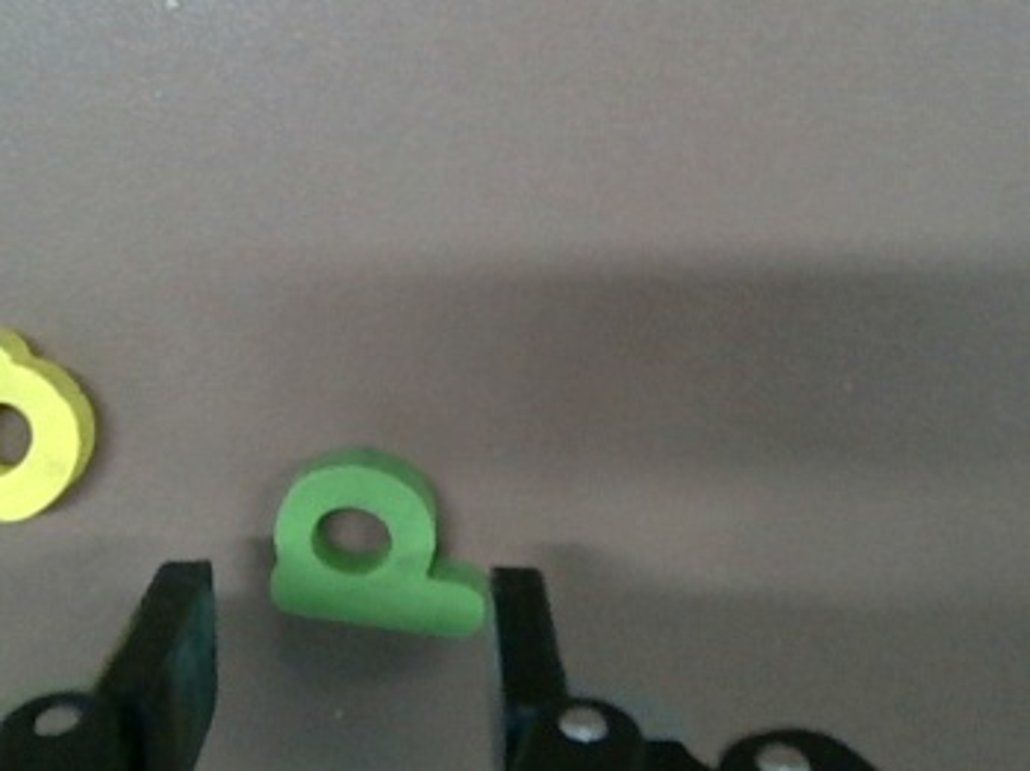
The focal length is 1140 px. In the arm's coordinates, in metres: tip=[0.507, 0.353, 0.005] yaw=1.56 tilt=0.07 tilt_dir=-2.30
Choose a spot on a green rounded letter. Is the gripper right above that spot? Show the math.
Green rounded letter: at (366, 545)
Spot straight below the gripper: (360, 617)
Error right in the picture ~ 0.001 m
Error up in the picture ~ 0.008 m
Picture right, in the arm's axes = (cos(yaw), sin(yaw)) = (cos(1.56), sin(1.56)) = (0.011, 1.000)
Picture up, in the arm's axes = (-sin(yaw), cos(yaw)) = (-1.000, 0.011)
Move = error right * picture right + error up * picture up = 0.001 * (0.011, 1.000) + 0.008 * (-1.000, 0.011) = (-0.008, 0.001) m
New position = tip + move = (0.507, 0.353) + (-0.008, 0.001) = (0.499, 0.354) m
Distance to move = sqrt((-0.008)**2 + 0.001**2) = 0.008 m
Lined up (within 0.02 m)? 0.008 < 0.02, so yes
